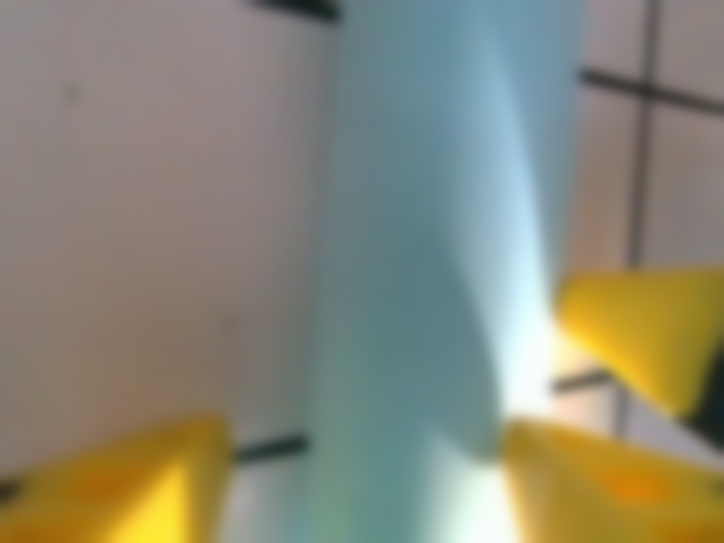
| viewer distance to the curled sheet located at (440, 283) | 106 mm |
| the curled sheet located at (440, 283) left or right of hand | right |
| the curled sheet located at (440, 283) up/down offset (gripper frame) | up: 23 mm |
